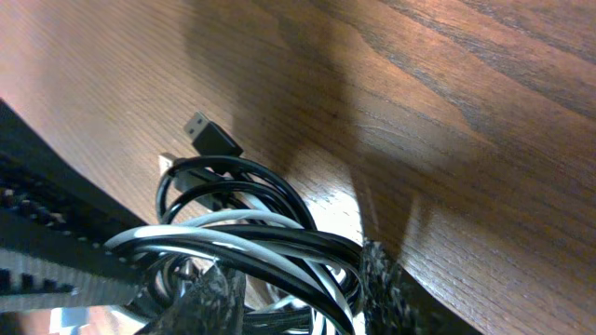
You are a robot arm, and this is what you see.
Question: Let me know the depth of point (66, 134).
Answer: 0.254 meters from the camera.

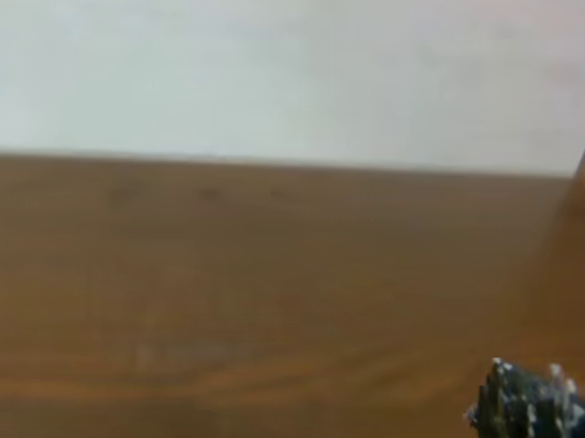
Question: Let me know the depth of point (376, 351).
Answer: 0.393 meters from the camera.

